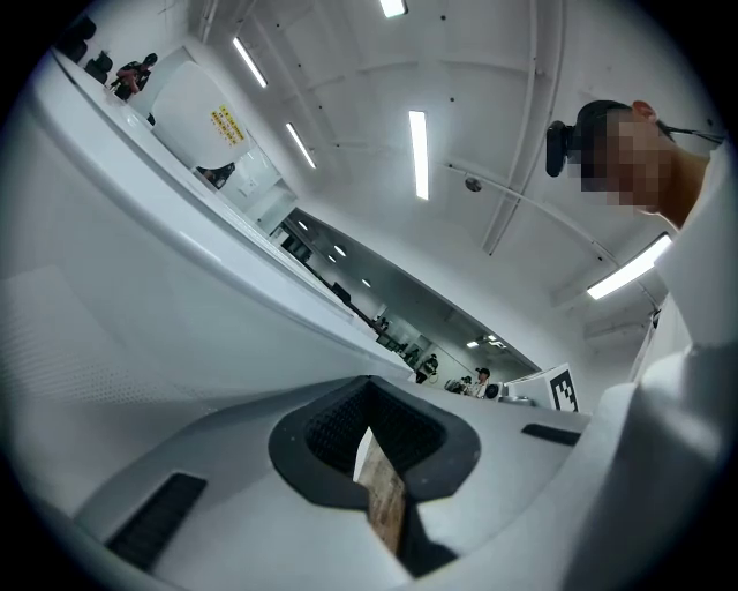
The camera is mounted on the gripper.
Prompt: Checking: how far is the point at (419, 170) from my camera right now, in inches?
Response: Around 72.9 inches.

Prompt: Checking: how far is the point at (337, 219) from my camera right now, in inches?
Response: Around 163.7 inches.

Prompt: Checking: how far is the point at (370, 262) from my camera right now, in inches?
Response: Around 199.5 inches.

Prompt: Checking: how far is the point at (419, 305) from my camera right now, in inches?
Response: Around 181.8 inches.

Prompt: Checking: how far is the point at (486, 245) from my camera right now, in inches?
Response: Around 109.7 inches.

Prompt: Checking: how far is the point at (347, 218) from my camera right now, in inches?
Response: Around 160.2 inches.

